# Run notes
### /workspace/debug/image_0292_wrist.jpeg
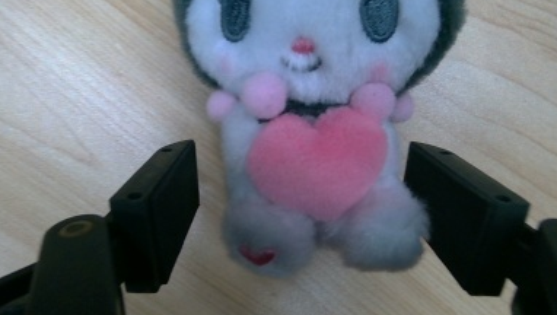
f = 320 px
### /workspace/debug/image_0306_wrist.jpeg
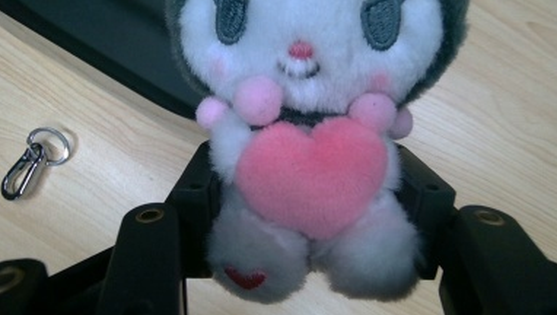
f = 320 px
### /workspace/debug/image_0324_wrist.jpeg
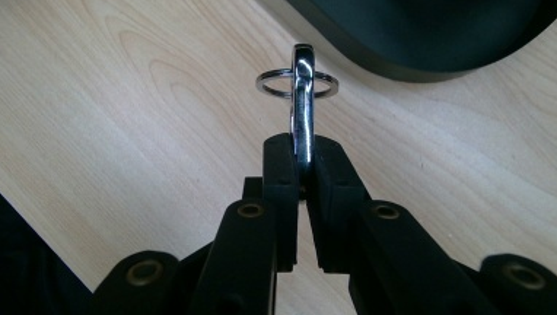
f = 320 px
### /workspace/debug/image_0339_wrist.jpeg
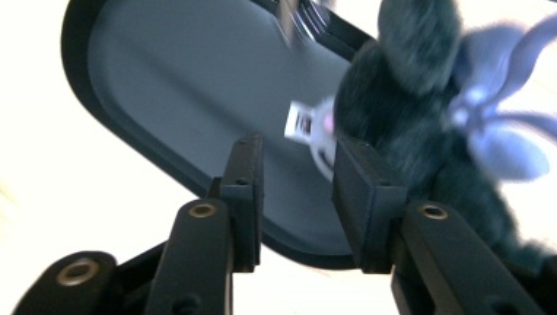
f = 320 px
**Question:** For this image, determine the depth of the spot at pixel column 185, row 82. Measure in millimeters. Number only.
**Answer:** 248

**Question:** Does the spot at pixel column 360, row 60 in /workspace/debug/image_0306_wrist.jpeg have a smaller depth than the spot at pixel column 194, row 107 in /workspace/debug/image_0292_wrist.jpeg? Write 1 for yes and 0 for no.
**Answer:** 1

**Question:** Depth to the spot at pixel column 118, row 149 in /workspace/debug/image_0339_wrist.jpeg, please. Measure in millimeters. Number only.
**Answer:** 250

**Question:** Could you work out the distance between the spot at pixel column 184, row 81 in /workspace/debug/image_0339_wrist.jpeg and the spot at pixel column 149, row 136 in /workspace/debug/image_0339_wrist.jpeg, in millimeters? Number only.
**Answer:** 52

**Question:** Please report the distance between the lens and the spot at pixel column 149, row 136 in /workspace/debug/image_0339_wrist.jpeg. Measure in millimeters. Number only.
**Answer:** 248

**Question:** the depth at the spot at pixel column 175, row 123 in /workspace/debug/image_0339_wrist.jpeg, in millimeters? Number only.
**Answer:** 247

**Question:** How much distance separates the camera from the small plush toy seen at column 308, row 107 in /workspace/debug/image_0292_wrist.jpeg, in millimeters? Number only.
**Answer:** 64

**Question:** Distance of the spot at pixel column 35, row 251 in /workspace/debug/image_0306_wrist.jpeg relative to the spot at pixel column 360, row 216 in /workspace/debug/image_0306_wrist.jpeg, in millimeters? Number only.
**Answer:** 275

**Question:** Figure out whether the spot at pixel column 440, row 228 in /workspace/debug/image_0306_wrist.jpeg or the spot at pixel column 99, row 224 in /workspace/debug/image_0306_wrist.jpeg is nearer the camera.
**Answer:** spot at pixel column 440, row 228 in /workspace/debug/image_0306_wrist.jpeg

